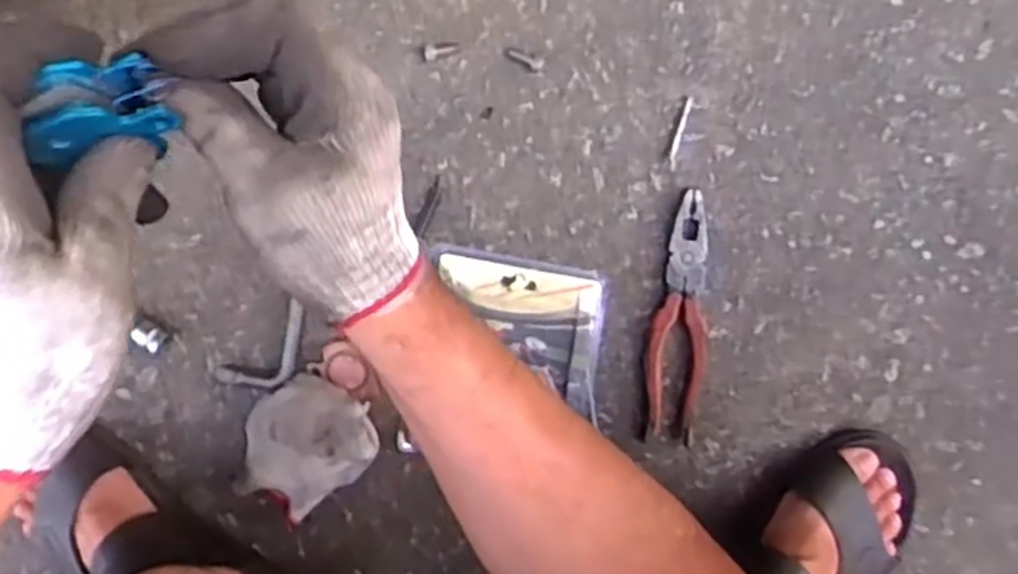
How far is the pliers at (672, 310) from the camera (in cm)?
67.7
